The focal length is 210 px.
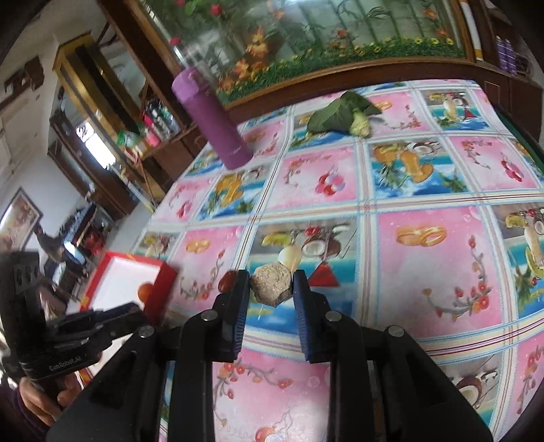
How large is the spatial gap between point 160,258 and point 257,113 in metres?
1.16

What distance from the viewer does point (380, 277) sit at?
159 millimetres

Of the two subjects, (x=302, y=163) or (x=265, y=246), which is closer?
(x=265, y=246)

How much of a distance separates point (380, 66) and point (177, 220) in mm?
1144

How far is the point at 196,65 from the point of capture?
41.94 inches

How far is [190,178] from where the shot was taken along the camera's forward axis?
1.603 ft

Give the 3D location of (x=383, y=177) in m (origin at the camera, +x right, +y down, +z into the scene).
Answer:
(0.142, -0.059, 0.230)

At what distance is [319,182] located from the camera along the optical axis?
275 millimetres

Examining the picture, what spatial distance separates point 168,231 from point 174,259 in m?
0.09

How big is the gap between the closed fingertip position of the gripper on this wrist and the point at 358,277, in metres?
0.09

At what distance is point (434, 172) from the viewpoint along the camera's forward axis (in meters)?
0.20

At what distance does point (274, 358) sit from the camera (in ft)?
0.50

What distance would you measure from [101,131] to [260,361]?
2506 millimetres

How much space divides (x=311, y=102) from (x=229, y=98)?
1.02m

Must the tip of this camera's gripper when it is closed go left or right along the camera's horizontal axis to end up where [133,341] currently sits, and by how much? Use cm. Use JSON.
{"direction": "left", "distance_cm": 5.2}

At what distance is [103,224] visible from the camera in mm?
3144

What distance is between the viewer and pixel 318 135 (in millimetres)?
367

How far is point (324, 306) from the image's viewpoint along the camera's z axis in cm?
8.7

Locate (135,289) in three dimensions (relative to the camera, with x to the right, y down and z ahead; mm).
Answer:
(-229, 111, 292)

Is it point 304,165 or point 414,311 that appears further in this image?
point 304,165

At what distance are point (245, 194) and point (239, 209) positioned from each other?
3.4 centimetres

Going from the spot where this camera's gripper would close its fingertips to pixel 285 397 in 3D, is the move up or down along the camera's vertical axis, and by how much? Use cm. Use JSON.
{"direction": "down", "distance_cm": 10.3}

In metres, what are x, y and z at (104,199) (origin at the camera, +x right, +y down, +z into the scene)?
(-3.046, -0.455, 2.978)

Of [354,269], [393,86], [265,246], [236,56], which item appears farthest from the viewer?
[236,56]

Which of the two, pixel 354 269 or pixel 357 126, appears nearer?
pixel 354 269

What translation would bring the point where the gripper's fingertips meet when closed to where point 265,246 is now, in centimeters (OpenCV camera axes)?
(-0.5, -1.0, 11.4)

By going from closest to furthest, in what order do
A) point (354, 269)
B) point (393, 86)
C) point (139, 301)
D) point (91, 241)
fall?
point (354, 269) → point (139, 301) → point (393, 86) → point (91, 241)
